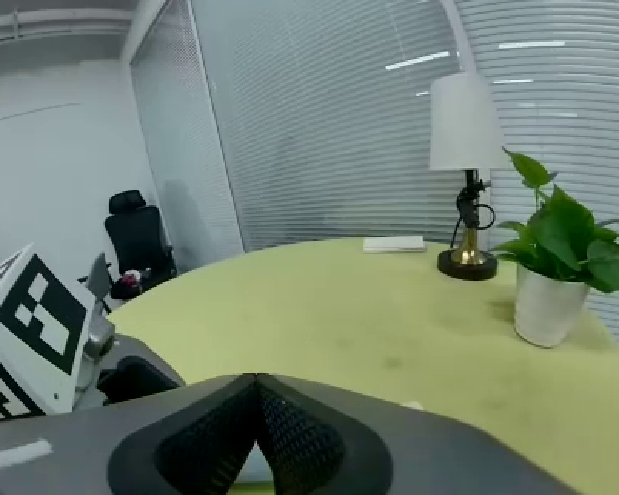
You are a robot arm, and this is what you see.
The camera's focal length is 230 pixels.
1. So which is further, point (x=100, y=259) or point (x=310, y=336)?
Point (x=100, y=259).
2. Is point (x=225, y=252) nearer to the camera than point (x=470, y=295), or the other way round?
Point (x=470, y=295).
3. Find out if point (x=274, y=242) is farther than 580 millimetres from the camera
Yes.
4. What's the depth of point (x=365, y=154) in this frame?
753 millimetres.
5. Compute the norm of the vector from point (x=100, y=259) to point (x=274, y=242).
1095 millimetres.
